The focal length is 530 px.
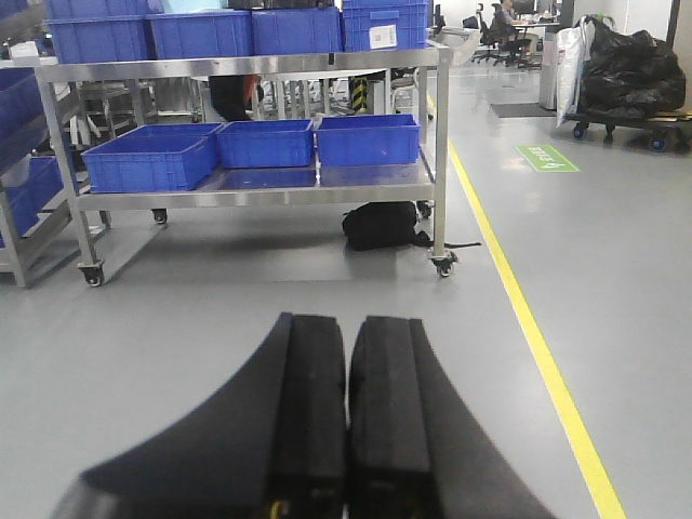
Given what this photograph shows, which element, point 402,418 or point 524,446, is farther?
point 524,446

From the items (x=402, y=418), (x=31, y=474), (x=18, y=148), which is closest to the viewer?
(x=402, y=418)

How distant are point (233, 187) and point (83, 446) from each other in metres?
1.019

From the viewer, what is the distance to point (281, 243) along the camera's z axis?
8.071 feet

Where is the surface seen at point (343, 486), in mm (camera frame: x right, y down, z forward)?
(1, 35, 74)

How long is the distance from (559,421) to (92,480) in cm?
155.4

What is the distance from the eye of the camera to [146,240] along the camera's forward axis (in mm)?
2568

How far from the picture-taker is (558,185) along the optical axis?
3.034 meters

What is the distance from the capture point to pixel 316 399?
87mm

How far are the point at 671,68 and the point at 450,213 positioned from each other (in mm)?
2115

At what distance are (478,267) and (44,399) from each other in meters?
1.596

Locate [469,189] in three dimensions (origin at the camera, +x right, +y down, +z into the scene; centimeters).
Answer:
(76.0, -25.4, 304.6)

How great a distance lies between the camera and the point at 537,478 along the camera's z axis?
1254 mm

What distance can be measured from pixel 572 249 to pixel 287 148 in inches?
51.23

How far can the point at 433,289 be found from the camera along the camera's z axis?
6.690ft

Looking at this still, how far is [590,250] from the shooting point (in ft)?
7.529

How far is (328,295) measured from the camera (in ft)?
6.644

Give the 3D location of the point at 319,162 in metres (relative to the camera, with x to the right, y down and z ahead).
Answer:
(-0.074, -0.318, 2.364)

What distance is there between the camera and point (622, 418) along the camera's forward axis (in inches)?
55.69

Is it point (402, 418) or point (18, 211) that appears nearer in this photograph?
point (402, 418)

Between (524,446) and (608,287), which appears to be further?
(608,287)

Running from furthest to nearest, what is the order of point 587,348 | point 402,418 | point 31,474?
point 587,348 > point 31,474 > point 402,418

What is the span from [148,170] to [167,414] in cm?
94.0
